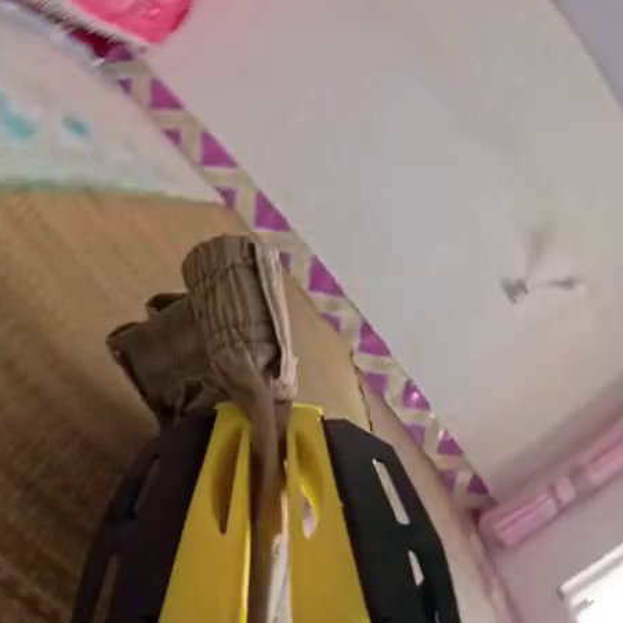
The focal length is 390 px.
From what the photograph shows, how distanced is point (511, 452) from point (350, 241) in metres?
2.196

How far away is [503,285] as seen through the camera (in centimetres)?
256.3

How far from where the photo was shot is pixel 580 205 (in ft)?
7.804

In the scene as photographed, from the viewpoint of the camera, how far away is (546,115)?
2.210 meters

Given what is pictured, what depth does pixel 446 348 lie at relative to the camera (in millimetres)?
2696

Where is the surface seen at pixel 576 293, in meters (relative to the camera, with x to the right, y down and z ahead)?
(1.958, -0.223, 2.563)

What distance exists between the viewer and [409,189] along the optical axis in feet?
7.843

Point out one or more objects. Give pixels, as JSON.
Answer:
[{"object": "light brown cotton pants", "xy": [216, 332]}]

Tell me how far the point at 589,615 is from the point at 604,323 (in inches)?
86.86

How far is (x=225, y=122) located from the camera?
2.258 metres

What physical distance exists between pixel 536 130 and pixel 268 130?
170.6cm

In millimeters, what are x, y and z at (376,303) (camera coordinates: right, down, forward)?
(430, -62, 2603)

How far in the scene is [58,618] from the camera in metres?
0.198

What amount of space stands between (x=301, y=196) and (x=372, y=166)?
18.44 inches

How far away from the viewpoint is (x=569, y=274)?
252.2 cm
